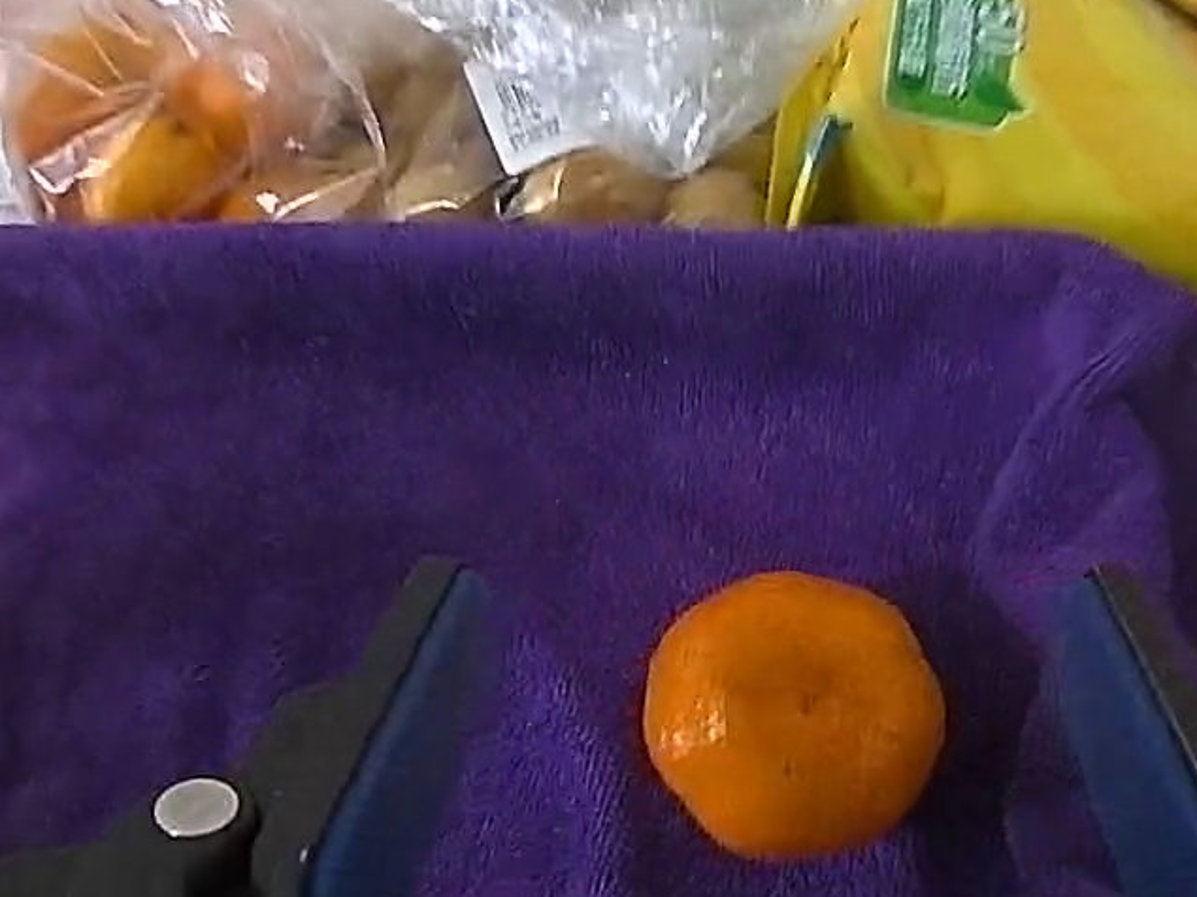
### Sweeping a sheet leftward across the whole view, which ends up covered last: the smaller orange located at <788, 696> or the yellow snack packet located at <1009, 83>?
the smaller orange

### Reading the scene right to left like a line of text, which comes first, the yellow snack packet located at <1009, 83> or the smaller orange located at <788, 696>?
the yellow snack packet

### Compared with the yellow snack packet located at <1009, 83>, does the smaller orange located at <788, 696> have more room between it and the photo's bottom edge?
no

### First claim: the yellow snack packet located at <1009, 83> is nearer the camera than the smaller orange located at <788, 696>. Second claim: the smaller orange located at <788, 696> is nearer the camera than the yellow snack packet located at <1009, 83>. Which is false, the second claim or the first claim?
the first claim

